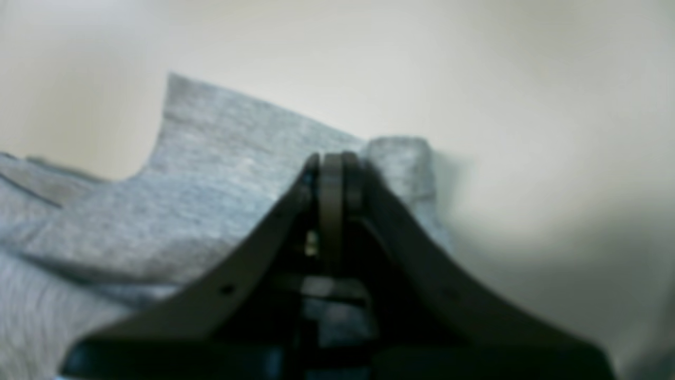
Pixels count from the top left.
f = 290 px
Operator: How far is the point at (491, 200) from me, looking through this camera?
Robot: around 4.5 inches
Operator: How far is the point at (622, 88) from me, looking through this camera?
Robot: around 4.3 inches
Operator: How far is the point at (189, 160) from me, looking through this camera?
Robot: around 5.4 inches
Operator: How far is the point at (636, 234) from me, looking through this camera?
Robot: around 4.1 inches
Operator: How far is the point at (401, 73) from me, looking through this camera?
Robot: around 4.8 inches
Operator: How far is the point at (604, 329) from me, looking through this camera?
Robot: around 4.1 inches
